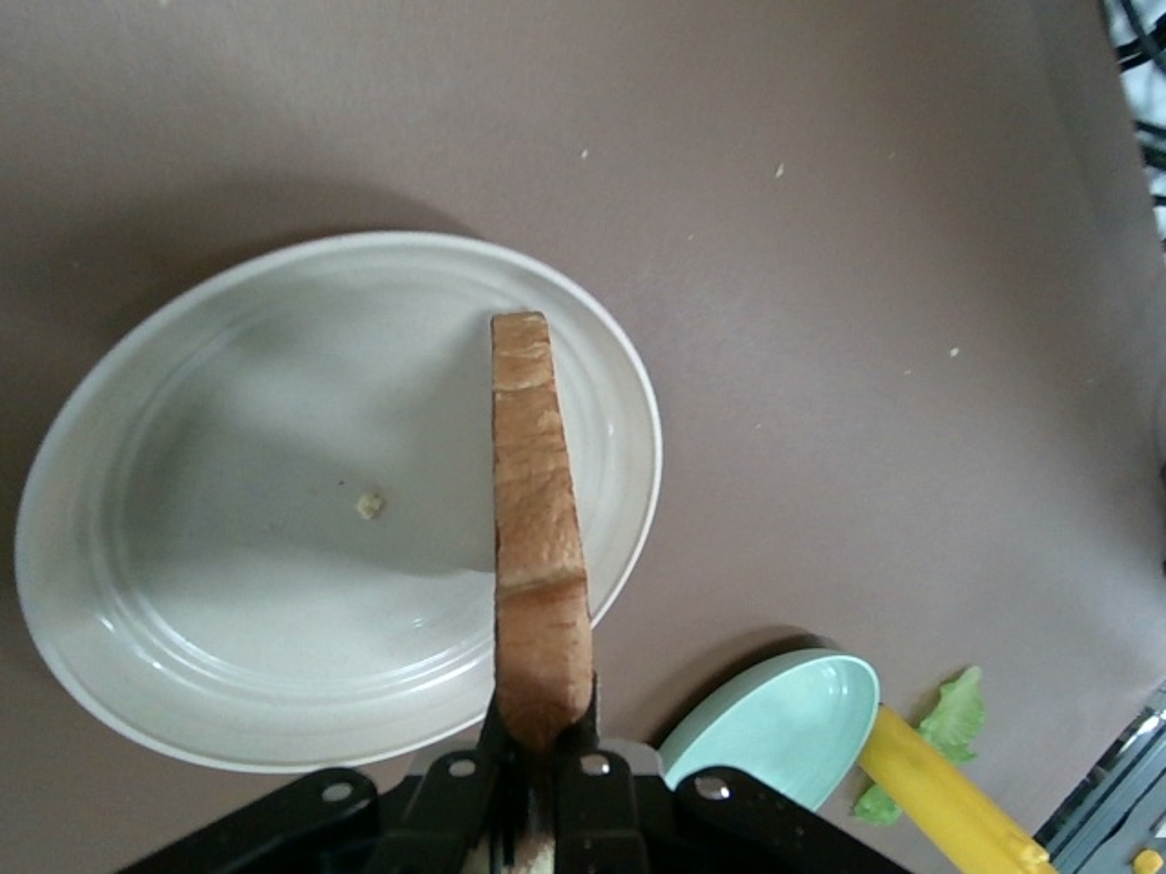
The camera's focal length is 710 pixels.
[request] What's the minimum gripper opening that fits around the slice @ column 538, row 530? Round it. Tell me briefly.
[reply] 2 cm
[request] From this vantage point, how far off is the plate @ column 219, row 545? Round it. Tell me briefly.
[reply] Estimated at 22 cm.
